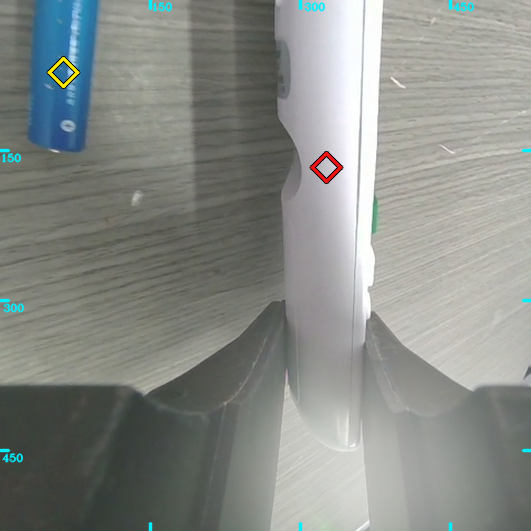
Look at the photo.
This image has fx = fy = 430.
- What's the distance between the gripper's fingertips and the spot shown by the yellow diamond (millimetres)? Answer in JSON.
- {"estimate_mm": 100}
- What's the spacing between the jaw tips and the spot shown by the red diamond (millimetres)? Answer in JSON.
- {"estimate_mm": 65}
